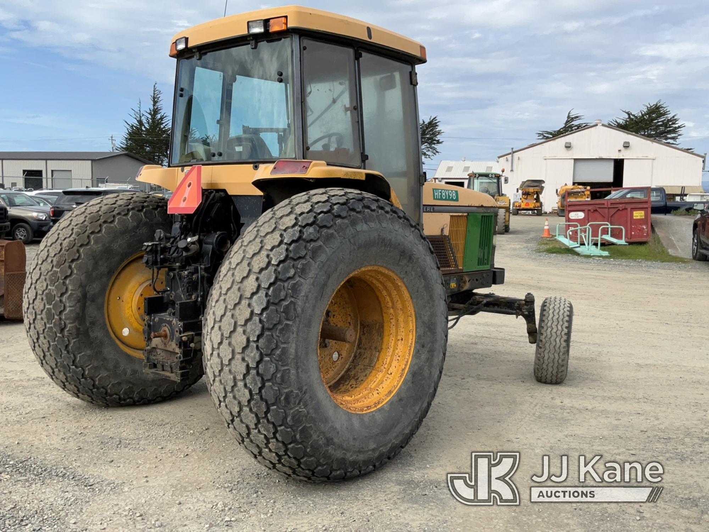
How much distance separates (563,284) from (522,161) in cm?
3687

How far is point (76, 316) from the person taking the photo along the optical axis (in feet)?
14.0

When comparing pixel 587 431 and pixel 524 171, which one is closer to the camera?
pixel 587 431

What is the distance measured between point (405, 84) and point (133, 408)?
3088 millimetres

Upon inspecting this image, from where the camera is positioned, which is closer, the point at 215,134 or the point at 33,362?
the point at 215,134

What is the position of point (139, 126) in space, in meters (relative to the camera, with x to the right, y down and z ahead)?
(-17.60, -11.47, 53.75)

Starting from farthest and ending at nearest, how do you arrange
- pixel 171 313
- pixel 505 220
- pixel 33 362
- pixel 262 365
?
pixel 505 220
pixel 33 362
pixel 171 313
pixel 262 365

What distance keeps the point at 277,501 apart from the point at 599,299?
8945 millimetres

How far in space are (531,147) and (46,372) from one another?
153 ft

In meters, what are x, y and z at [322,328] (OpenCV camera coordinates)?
(-0.20, 0.38, 3.94)

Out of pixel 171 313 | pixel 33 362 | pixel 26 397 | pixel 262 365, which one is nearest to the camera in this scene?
pixel 262 365

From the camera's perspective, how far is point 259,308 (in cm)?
309

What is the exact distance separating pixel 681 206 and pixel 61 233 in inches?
1382

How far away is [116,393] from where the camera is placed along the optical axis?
4520 millimetres

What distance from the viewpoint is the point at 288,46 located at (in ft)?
13.2

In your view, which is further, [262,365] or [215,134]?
[215,134]

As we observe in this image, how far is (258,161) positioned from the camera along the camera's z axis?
13.4ft

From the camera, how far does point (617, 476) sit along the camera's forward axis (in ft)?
12.1

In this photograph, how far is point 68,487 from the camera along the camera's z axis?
3412mm

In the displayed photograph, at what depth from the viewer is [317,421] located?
10.6ft

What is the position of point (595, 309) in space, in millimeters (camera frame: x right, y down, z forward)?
(3651, 657, 9922)

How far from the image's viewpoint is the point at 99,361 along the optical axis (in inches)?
173

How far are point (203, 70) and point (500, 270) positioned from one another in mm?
3325
